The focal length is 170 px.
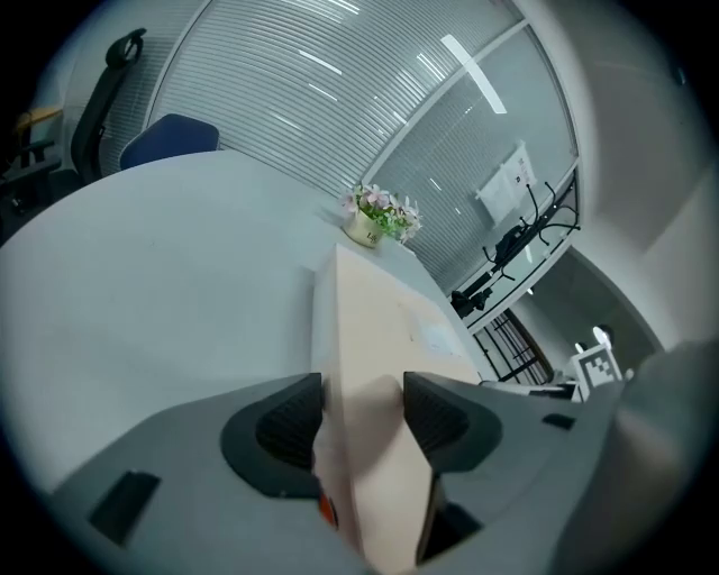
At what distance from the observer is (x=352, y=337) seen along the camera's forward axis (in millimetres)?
110

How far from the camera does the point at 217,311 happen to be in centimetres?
12.5

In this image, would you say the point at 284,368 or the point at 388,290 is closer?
the point at 284,368

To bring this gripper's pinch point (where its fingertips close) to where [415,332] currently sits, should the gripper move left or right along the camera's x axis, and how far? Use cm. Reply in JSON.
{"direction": "right", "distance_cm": 4.1}

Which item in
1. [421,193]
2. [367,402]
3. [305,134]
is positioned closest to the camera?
[367,402]

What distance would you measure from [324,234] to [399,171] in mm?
549

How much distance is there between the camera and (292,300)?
19.2 centimetres

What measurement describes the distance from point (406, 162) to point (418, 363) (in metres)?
0.809

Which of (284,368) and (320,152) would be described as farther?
(320,152)

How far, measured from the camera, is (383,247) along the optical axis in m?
0.600

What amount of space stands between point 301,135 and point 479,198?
92.9 centimetres

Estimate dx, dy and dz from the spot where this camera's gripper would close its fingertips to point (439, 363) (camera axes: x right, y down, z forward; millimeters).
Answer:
(65, 17, 31)

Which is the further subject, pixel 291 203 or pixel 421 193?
pixel 421 193

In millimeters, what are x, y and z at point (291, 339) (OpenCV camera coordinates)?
(-69, 52, 157)

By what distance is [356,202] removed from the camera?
1.363 feet

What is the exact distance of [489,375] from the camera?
38.8 centimetres

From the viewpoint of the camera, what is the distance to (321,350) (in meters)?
0.114

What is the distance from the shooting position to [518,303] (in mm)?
4453

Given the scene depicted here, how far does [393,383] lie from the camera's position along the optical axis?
10.4 centimetres

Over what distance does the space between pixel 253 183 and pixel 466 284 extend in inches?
53.65

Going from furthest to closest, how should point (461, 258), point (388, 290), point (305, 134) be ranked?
point (461, 258), point (305, 134), point (388, 290)

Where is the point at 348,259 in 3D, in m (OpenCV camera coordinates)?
(-0.011, -0.026, 0.155)

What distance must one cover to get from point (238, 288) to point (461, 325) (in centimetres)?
61.9

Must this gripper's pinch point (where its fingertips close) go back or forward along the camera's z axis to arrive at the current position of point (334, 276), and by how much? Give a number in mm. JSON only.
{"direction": "forward", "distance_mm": 28}

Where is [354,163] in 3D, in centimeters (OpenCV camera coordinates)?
(-2.7, -51.6, 60.9)

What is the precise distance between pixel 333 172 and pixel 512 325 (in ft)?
22.223

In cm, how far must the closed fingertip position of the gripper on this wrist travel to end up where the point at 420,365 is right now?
4.5
